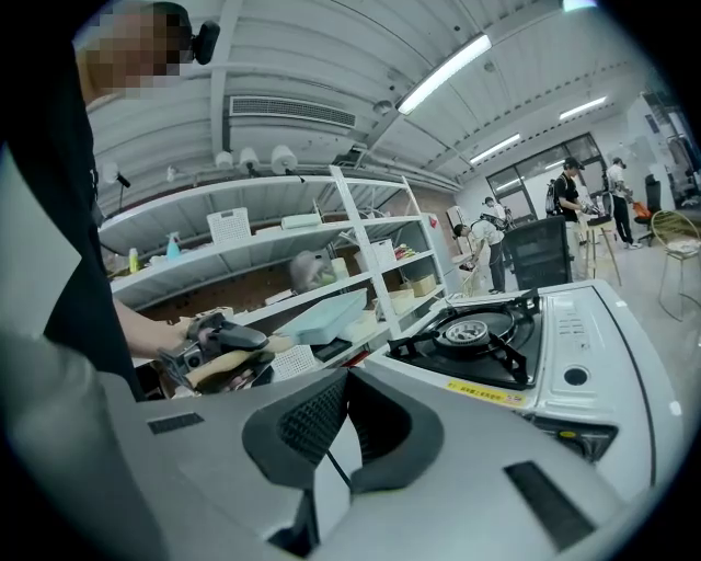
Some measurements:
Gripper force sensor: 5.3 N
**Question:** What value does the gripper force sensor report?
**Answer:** 5.3 N

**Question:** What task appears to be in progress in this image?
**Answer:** Possibly handling items near a portable stove

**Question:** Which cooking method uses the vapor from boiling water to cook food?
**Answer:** Steaming

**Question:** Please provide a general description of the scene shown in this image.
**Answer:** The image is a wide-angle view of a bright indoor workspace with white shelving that holds baskets, bottles and other items. A white portable gas stove with a black top stands in the foreground, and a person in dark clothing is on the left. Several other people and some chairs are visible in the background on the right.

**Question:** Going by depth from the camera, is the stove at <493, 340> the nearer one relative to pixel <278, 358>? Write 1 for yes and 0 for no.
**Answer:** 1

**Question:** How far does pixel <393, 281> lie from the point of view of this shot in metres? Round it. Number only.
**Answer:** 2.2

